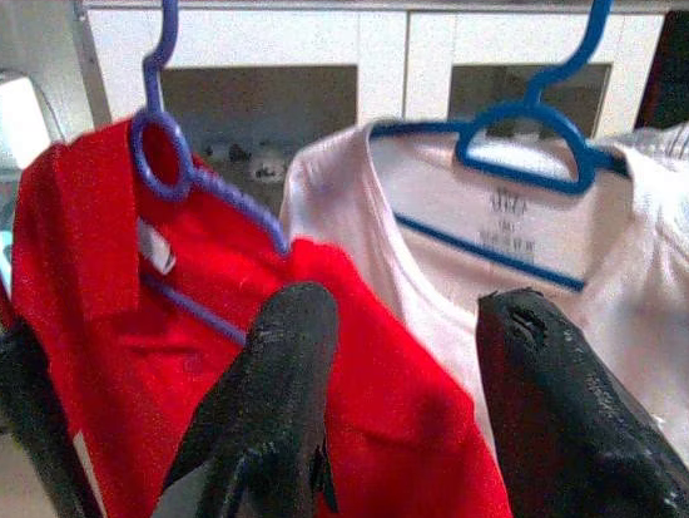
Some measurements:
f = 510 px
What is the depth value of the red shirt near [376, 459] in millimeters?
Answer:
It's roughly 217 mm from the lens.
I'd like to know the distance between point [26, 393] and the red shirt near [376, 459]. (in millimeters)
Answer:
Straight line: 200 mm.
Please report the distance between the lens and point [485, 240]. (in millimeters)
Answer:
Its depth is about 309 mm.
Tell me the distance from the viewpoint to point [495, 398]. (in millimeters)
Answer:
It's roughly 87 mm from the lens.
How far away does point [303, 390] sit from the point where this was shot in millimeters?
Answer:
Around 69 mm.
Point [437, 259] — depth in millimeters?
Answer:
About 330 mm from the camera.
